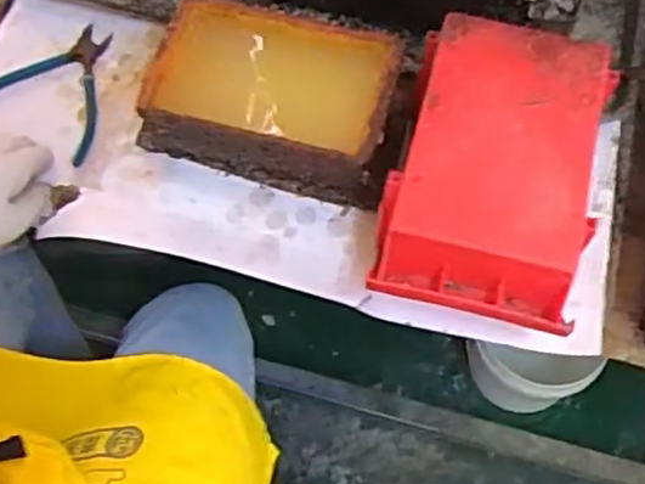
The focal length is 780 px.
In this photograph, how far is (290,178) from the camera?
2.262 feet

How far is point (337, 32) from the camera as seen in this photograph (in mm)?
702

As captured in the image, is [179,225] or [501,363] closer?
[179,225]

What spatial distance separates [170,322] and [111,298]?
2.418 ft

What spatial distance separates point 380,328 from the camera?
148.0cm

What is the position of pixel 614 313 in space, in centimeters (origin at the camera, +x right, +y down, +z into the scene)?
(25.3, 6.2, 66.5)

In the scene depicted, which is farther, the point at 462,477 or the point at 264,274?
the point at 462,477

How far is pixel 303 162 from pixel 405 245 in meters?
0.14

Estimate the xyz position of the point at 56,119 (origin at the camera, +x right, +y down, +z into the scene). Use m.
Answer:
(-0.244, -0.112, 0.736)

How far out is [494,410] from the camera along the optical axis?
4.731ft

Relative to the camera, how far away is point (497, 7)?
69.2 cm

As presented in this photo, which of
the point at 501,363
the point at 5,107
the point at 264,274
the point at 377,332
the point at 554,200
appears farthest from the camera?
the point at 377,332

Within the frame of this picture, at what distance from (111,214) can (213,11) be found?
0.670ft

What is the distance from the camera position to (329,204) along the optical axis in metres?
0.69

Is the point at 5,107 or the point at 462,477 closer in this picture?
the point at 5,107

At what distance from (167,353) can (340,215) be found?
19.8cm

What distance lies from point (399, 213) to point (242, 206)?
0.18 metres

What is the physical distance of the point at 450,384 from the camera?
4.796ft

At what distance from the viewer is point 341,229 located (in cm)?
68.1

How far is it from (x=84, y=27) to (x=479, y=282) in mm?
461

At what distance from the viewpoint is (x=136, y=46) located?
77.1 centimetres

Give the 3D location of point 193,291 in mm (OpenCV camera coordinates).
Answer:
(-124, 48, 760)

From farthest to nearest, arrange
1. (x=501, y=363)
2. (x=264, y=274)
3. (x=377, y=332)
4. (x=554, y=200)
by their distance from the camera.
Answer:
(x=377, y=332), (x=501, y=363), (x=264, y=274), (x=554, y=200)
